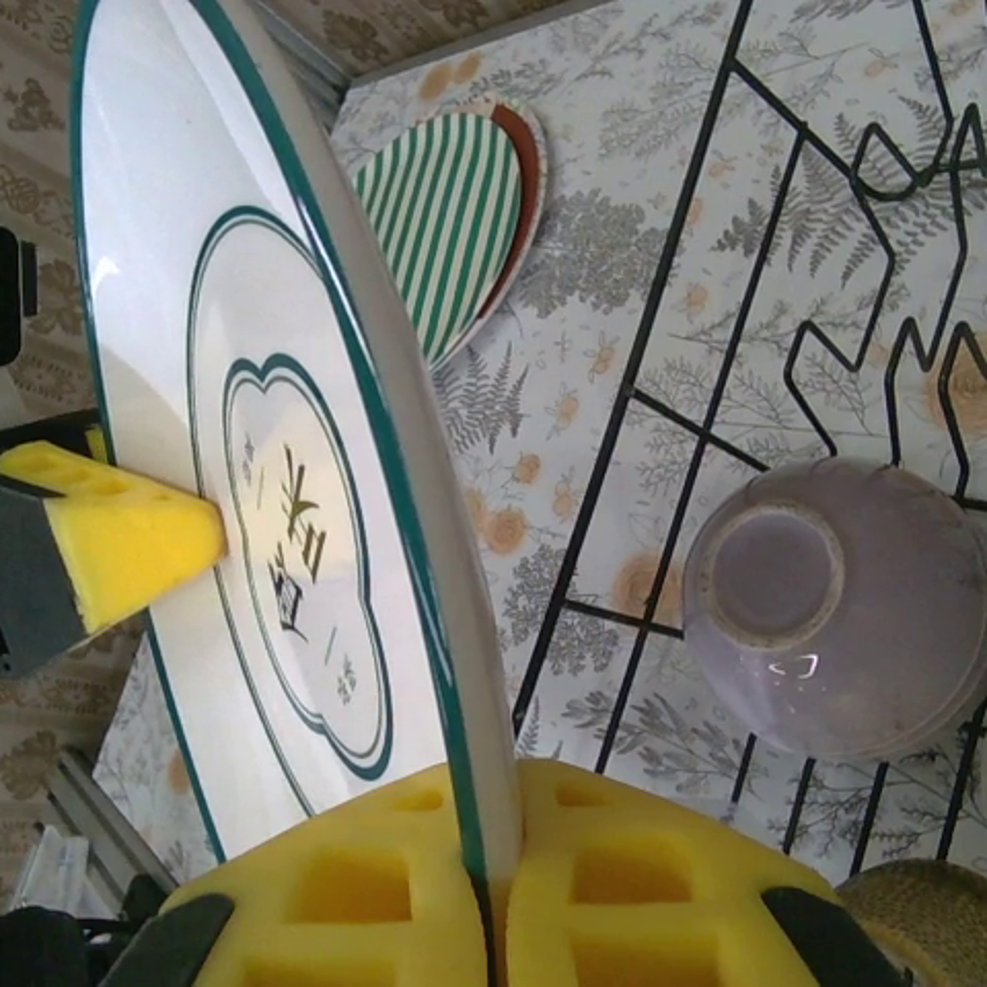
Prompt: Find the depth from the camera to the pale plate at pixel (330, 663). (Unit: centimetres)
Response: 15.1 cm

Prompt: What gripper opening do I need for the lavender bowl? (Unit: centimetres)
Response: 10.1 cm

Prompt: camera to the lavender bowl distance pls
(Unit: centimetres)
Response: 25.0 cm

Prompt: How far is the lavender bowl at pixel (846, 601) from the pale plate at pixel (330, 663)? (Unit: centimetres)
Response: 17.4 cm

